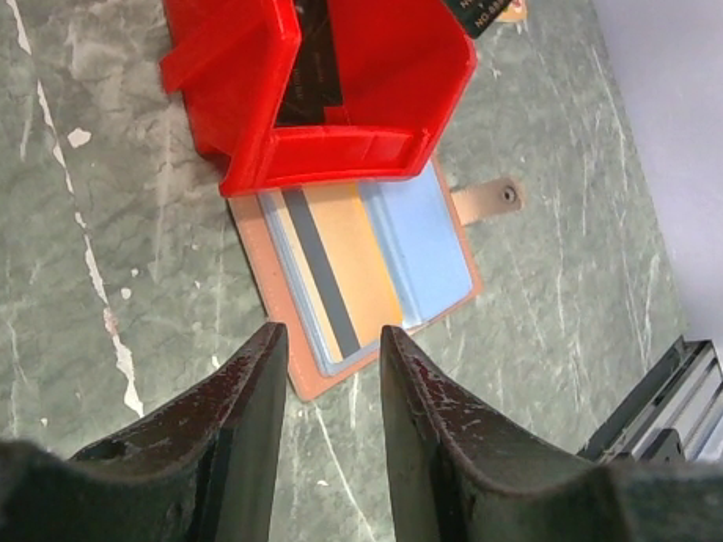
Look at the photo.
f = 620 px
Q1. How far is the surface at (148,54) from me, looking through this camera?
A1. The depth of the surface at (148,54) is 0.250 meters.

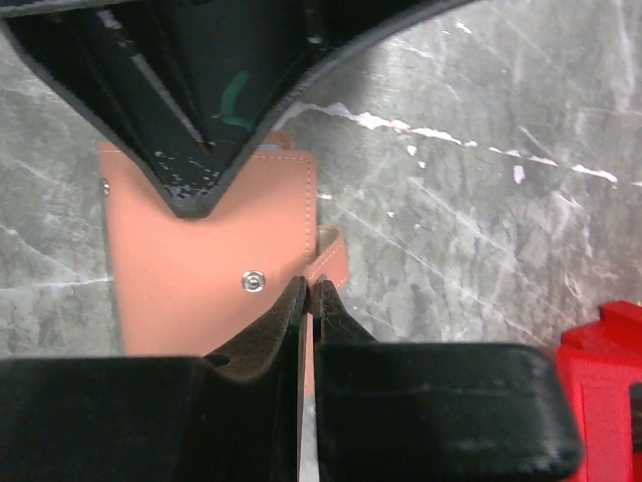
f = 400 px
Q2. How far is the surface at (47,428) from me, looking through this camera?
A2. The depth of the surface at (47,428) is 0.030 meters.

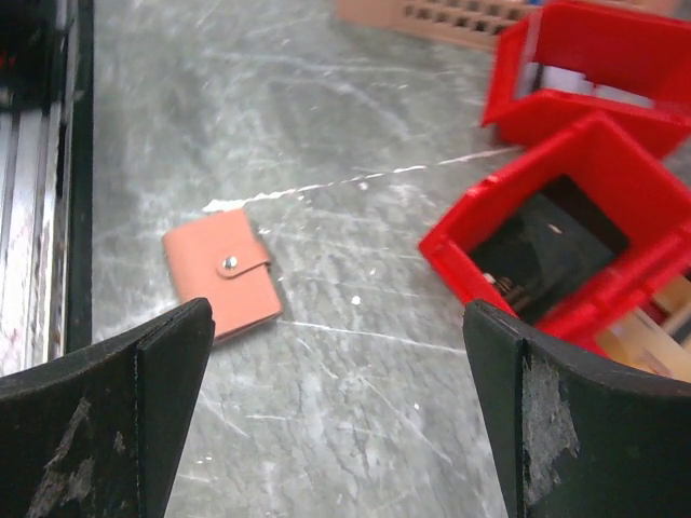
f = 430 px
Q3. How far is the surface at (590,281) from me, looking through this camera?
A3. The depth of the surface at (590,281) is 0.360 meters.

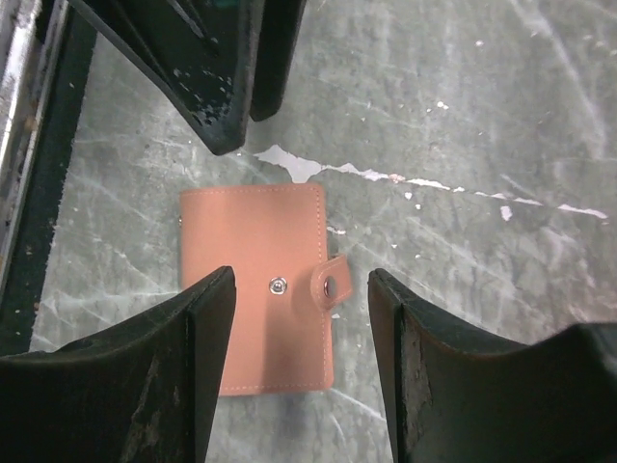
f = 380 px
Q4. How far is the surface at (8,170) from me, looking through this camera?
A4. The depth of the surface at (8,170) is 0.211 meters.

